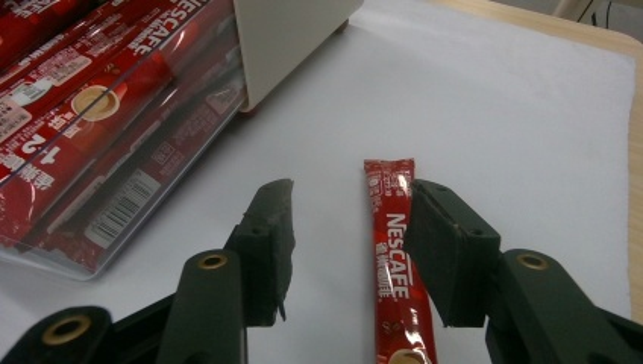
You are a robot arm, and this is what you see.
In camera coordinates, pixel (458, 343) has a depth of 128 millimeters.
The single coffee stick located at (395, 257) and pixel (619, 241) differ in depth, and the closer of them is the single coffee stick located at (395, 257).
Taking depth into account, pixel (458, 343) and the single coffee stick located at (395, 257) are 40 millimeters apart.
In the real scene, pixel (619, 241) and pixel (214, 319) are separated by 197 millimeters, point to point.
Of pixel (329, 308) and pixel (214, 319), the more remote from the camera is pixel (329, 308).
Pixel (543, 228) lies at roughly 164 millimeters from the camera.
